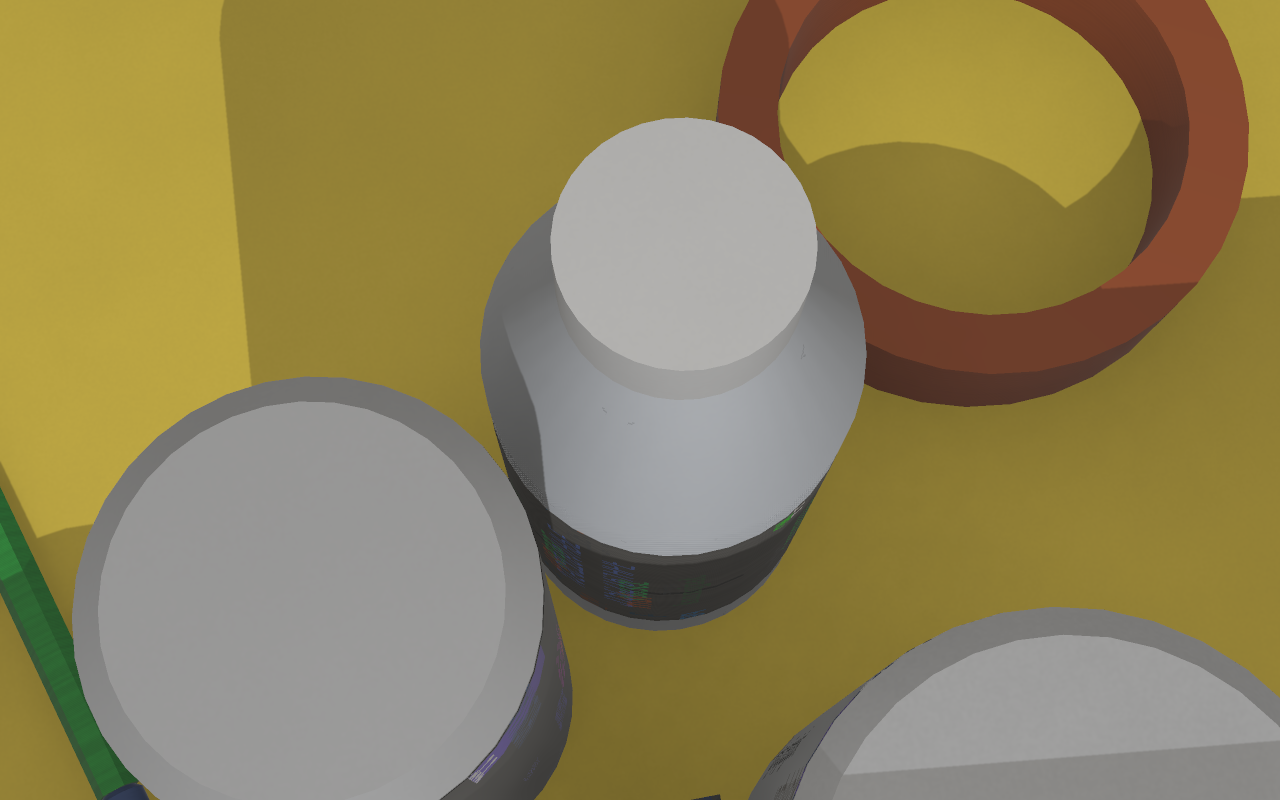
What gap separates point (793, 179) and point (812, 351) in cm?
2.9

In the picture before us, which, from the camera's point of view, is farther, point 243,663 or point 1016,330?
point 1016,330

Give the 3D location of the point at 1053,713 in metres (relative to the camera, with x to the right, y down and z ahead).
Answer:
(0.051, 0.038, 0.222)

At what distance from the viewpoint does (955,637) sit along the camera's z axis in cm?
22.7

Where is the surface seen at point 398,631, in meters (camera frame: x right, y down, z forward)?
(-0.027, 0.025, 0.199)

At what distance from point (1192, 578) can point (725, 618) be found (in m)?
0.087

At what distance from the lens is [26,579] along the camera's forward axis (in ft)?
1.074

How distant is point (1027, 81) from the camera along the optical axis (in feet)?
1.186

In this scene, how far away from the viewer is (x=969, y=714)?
0.222 metres

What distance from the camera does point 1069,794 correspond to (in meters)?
0.219

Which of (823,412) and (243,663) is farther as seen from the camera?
(823,412)

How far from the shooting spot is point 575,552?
10.72 inches

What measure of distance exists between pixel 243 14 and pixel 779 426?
0.609ft

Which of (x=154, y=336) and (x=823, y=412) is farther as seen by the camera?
(x=154, y=336)

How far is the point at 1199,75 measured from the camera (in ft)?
1.103

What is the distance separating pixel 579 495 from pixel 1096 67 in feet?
0.587

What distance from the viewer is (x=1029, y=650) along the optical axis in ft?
0.733

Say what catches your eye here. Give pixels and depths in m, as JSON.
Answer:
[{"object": "bottle", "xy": [671, 372], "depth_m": 0.201}, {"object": "can", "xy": [321, 607], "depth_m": 0.200}]
